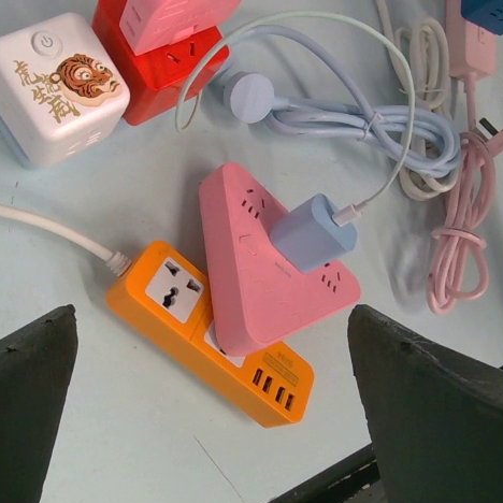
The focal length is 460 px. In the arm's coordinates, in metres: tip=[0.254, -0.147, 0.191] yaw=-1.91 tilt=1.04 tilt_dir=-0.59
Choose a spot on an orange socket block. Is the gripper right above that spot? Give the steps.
Orange socket block: pixel (158, 296)
Where the gripper would land: (117, 316)
Offset right in the image ~ 0.022 m
Offset up in the image ~ 0.013 m
Image right, in the arm's axes = (cos(yaw), sin(yaw)) = (cos(-1.91), sin(-1.91)) = (-0.333, -0.943)
Image up, in the arm's axes = (-sin(yaw), cos(yaw)) = (0.943, -0.333)
Move = offset right * image right + offset up * image up = 0.022 * (-0.333, -0.943) + 0.013 * (0.943, -0.333) = (0.005, -0.025) m
Goal = tip + move = (0.254, -0.147) + (0.005, -0.025) = (0.259, -0.172) m
Distance to move = sqrt(0.005**2 + (-0.025)**2) = 0.025 m
Lined up (within 0.02 m)? 0.025 >= 0.02, so no
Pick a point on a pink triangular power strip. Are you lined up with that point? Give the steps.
Pink triangular power strip: pixel (272, 300)
Where the gripper would land: (117, 316)
Offset right in the image ~ 0.095 m
Offset up in the image ~ 0.010 m
Image right, in the arm's axes = (cos(yaw), sin(yaw)) = (cos(-1.91), sin(-1.91)) = (-0.333, -0.943)
Image up, in the arm's axes = (-sin(yaw), cos(yaw)) = (0.943, -0.333)
Move = offset right * image right + offset up * image up = 0.095 * (-0.333, -0.943) + 0.010 * (0.943, -0.333) = (-0.022, -0.093) m
Goal = tip + move = (0.254, -0.147) + (-0.022, -0.093) = (0.232, -0.240) m
Distance to move = sqrt((-0.022)**2 + (-0.093)**2) = 0.096 m
Lined up (within 0.02 m)? 0.096 >= 0.02, so no
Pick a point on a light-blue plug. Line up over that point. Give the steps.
Light-blue plug: pixel (310, 239)
Where the gripper would land: (117, 316)
Offset right in the image ~ 0.117 m
Offset up in the image ~ 0.051 m
Image right, in the arm's axes = (cos(yaw), sin(yaw)) = (cos(-1.91), sin(-1.91)) = (-0.333, -0.943)
Image up, in the arm's axes = (-sin(yaw), cos(yaw)) = (0.943, -0.333)
Move = offset right * image right + offset up * image up = 0.117 * (-0.333, -0.943) + 0.051 * (0.943, -0.333) = (0.009, -0.127) m
Goal = tip + move = (0.254, -0.147) + (0.009, -0.127) = (0.263, -0.274) m
Distance to move = sqrt(0.009**2 + (-0.127)**2) = 0.127 m
Lined up before the move (within 0.02 m)? 0.127 >= 0.02, so no
